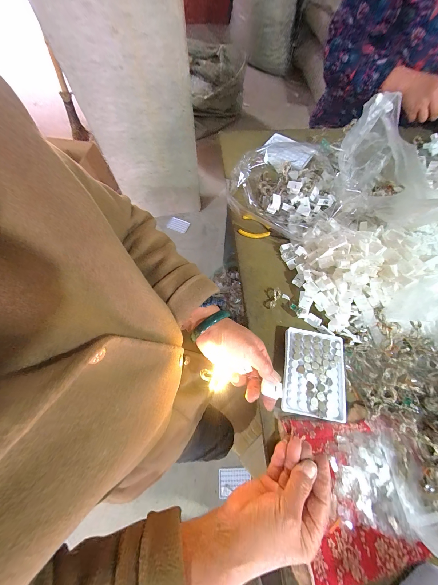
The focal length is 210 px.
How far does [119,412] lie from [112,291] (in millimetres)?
108

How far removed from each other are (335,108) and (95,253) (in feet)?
3.244

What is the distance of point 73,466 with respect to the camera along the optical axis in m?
0.144

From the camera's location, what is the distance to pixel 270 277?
42.0 cm

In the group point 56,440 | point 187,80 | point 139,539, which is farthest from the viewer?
point 187,80

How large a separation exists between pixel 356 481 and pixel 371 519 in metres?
0.040

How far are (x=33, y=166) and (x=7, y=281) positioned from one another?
87 millimetres

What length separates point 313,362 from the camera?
1.115 ft

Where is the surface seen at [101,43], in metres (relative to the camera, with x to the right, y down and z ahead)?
(-0.350, -0.742, 0.619)

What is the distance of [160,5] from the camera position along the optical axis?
56.2 cm

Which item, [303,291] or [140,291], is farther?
[303,291]

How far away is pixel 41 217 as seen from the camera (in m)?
0.156

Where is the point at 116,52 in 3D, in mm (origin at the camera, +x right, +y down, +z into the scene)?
(-315, -734, 636)

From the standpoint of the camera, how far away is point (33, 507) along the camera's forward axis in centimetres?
12.3

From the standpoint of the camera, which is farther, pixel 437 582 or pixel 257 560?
pixel 437 582

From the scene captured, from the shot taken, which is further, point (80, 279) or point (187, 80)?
point (187, 80)

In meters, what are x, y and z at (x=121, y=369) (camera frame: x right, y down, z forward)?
(-0.092, 0.073, 0.195)

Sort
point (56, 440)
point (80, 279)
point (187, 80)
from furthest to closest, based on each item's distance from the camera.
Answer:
point (187, 80), point (80, 279), point (56, 440)

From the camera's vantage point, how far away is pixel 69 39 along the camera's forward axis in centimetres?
61.5

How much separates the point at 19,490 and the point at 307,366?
1.112ft

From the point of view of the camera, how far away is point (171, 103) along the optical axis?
79.1 centimetres

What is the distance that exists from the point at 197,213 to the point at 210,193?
22.8 centimetres

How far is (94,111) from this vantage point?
76.6 centimetres
